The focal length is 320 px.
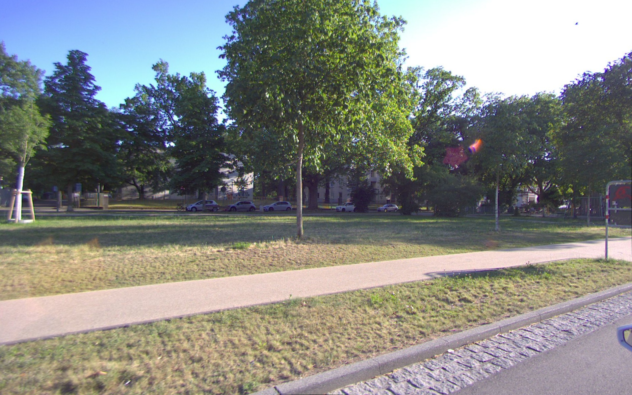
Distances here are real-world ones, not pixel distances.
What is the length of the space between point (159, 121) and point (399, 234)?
153 feet

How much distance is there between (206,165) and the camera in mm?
26879

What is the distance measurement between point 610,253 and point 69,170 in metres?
29.6

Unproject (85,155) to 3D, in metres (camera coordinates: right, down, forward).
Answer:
(-16.35, -2.97, 22.72)

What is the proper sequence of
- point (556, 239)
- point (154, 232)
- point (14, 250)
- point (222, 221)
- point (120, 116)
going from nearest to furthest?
point (14, 250) → point (154, 232) → point (556, 239) → point (222, 221) → point (120, 116)

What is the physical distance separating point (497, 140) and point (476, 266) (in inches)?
372

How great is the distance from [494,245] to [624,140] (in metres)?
19.8

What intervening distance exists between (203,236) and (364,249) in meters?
4.76

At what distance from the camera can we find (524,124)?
14.0 meters

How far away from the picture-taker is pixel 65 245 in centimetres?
758

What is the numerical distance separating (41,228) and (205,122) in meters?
17.5

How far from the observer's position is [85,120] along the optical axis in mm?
22592

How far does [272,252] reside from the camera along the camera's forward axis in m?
7.50

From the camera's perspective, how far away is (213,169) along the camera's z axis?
27.9 metres

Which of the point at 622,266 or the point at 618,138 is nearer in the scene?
the point at 622,266

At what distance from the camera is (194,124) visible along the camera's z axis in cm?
2633

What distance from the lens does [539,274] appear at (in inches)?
274

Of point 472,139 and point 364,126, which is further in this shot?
point 472,139

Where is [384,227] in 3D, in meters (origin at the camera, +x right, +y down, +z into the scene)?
(2.93, 1.18, 14.33)

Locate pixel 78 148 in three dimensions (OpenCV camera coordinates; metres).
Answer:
(-16.48, -3.40, 22.31)

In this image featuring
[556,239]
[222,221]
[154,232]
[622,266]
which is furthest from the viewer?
[222,221]

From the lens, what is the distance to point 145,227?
12.5 meters

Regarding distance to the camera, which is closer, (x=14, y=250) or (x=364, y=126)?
(x=14, y=250)
